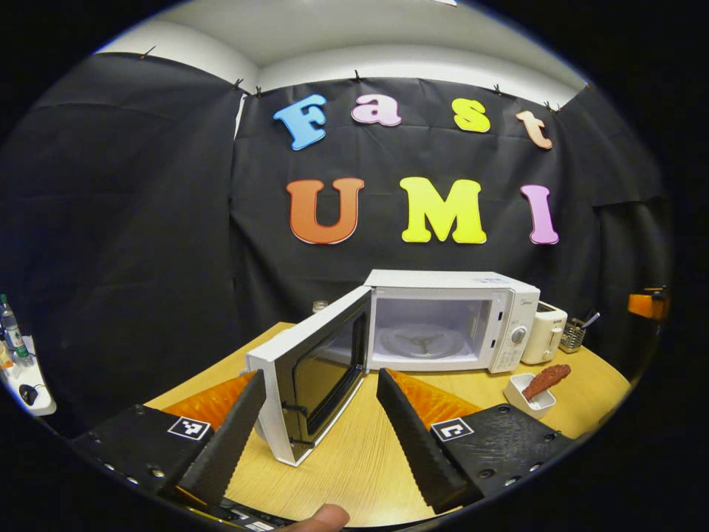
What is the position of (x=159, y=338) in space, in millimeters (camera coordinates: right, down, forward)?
(-679, 295, 586)

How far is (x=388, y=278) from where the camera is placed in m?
0.579

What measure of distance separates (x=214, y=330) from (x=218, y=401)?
0.879 meters

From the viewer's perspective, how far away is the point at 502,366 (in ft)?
1.448

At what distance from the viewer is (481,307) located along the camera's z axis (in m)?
0.505

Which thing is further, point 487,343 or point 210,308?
point 210,308

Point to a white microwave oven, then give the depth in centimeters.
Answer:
(450, 321), 68.3 centimeters

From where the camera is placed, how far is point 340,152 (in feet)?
2.879

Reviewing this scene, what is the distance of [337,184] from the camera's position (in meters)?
0.884

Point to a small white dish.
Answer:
[540, 405]

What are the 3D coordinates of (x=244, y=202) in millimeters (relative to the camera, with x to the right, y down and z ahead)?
(-443, -296, 855)

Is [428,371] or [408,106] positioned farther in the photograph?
[408,106]

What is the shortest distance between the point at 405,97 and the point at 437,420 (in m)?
1.236

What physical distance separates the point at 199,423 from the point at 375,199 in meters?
0.912

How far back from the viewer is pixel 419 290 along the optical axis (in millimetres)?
462

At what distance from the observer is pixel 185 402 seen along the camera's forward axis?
7.3cm

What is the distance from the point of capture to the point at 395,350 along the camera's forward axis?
21.65 inches

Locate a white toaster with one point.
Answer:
(546, 332)

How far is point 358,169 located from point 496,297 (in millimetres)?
732
